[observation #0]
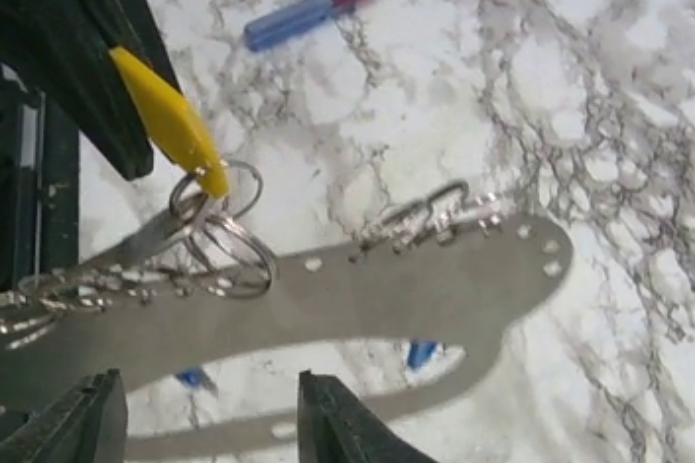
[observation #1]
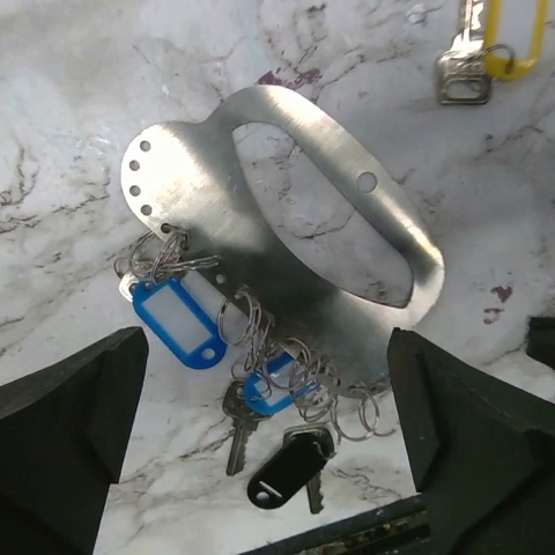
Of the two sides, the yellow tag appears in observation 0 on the left.
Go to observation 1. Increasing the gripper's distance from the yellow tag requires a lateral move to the left.
